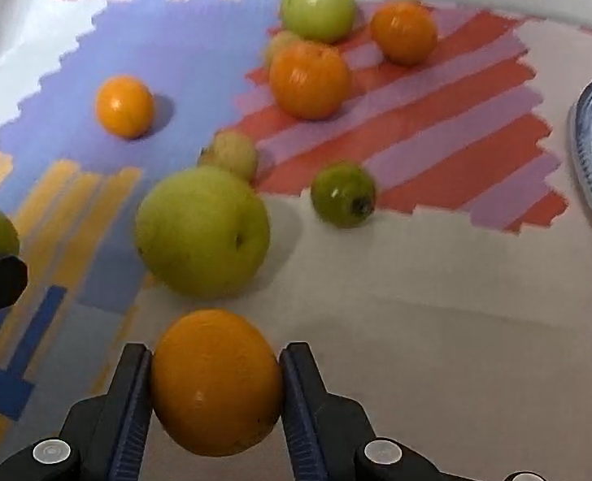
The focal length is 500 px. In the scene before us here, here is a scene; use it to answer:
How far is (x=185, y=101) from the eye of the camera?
0.903 feet

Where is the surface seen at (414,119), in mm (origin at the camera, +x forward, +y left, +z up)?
(255, -64, 63)

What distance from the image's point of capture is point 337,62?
0.240 meters

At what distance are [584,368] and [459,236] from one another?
0.256ft

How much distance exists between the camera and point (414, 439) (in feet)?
0.519

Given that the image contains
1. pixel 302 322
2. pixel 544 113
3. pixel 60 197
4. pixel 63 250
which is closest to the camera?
pixel 302 322

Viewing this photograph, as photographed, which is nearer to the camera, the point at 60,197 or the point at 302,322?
the point at 302,322

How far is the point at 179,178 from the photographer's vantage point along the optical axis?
177 millimetres

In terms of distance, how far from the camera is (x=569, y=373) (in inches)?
6.61

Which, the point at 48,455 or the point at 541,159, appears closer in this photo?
the point at 48,455

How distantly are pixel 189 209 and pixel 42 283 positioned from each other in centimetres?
8.7

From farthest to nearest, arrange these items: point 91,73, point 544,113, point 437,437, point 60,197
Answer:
point 91,73, point 544,113, point 60,197, point 437,437

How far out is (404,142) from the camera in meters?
0.245

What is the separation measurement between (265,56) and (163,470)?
8.86 inches

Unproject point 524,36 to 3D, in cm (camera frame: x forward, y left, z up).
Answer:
(30.1, -16.2, 13.7)

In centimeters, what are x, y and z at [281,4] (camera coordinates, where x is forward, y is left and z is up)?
(29.4, 0.5, 14.9)

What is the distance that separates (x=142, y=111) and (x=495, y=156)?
0.598 feet

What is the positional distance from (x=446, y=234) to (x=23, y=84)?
0.965 ft

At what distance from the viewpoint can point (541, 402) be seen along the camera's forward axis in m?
0.162

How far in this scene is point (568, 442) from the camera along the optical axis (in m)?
0.152

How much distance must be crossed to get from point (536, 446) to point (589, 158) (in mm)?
141

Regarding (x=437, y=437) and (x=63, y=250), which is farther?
(x=63, y=250)

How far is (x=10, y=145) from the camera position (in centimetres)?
26.4
